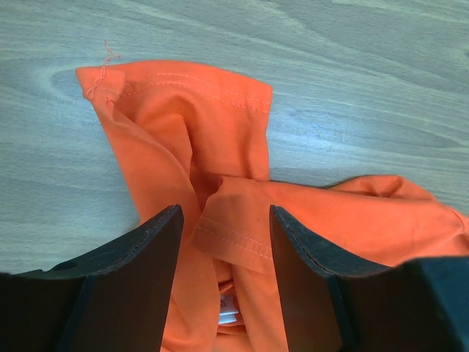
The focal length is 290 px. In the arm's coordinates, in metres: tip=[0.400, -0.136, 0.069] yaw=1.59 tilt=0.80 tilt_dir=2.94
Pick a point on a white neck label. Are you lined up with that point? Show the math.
White neck label: at (229, 315)
Going straight down, the gripper lands at: (221, 206)
Gap right in the image ≈ 0.008 m
Gap up in the image ≈ -0.078 m
Image right, in the arm's axes = (cos(yaw), sin(yaw)) = (cos(1.59), sin(1.59)) = (-0.019, 1.000)
Image up, in the arm's axes = (-sin(yaw), cos(yaw)) = (-1.000, -0.019)
Move = gap right * image right + gap up * image up = 0.008 * (-0.019, 1.000) + (-0.078) * (-1.000, -0.019) = (0.078, 0.009) m
New position = tip + move = (0.400, -0.136) + (0.078, 0.009) = (0.478, -0.127) m
Distance to move = sqrt(0.078^2 + 0.009^2) = 0.079 m
Lined up (within 0.02 m)? 0.079 >= 0.02, so no
